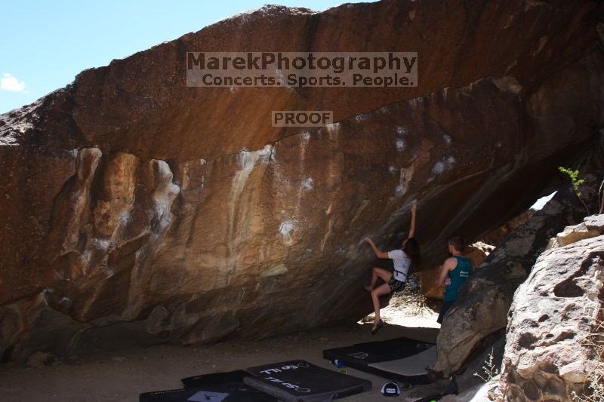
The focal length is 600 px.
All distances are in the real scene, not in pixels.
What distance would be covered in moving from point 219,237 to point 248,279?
528 mm

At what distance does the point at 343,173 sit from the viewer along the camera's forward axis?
474 cm

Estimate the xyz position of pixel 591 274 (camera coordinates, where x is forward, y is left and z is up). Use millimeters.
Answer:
(2900, -1405, -355)

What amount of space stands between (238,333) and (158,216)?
1676 millimetres

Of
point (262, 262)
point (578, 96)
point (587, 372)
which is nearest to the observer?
point (587, 372)

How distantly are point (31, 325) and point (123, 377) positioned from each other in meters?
0.76

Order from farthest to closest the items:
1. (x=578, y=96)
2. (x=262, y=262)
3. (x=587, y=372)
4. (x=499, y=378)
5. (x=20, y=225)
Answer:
(x=578, y=96) > (x=262, y=262) > (x=20, y=225) > (x=499, y=378) > (x=587, y=372)

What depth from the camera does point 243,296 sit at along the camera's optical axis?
5117 mm

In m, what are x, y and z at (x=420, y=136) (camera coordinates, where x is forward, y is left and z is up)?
(4.95, -0.98, 0.54)

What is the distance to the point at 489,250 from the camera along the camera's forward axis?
9188 millimetres

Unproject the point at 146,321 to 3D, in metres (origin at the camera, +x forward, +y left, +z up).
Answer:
(4.88, 1.27, -0.99)

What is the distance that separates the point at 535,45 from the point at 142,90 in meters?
3.51

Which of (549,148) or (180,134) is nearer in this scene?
(180,134)

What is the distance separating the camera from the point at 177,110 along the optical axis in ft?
13.8

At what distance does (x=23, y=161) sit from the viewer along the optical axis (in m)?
3.91

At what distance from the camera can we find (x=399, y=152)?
4902 mm

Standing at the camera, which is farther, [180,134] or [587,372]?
[180,134]

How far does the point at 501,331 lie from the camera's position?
14.0 feet

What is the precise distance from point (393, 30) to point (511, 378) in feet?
9.31

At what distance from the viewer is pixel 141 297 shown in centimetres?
463

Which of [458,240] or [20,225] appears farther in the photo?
[458,240]

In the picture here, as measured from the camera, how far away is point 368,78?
4684 millimetres

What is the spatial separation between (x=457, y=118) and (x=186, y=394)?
309 cm
